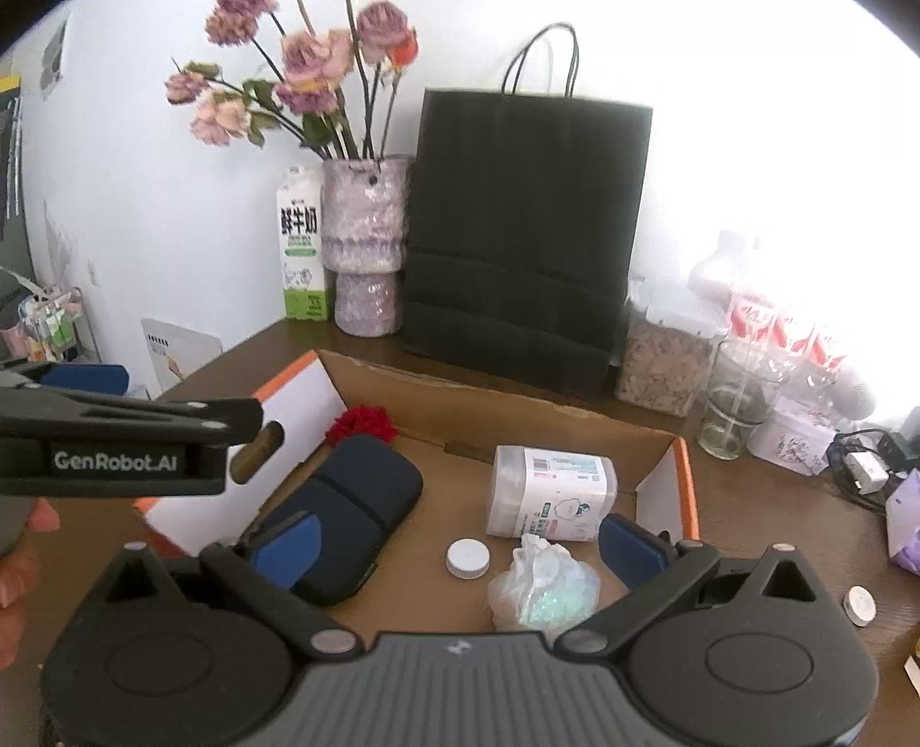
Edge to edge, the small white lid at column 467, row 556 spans 3 centimetres.
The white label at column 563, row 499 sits 27 centimetres from the camera.
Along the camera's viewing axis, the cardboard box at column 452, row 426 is 37 centimetres out.
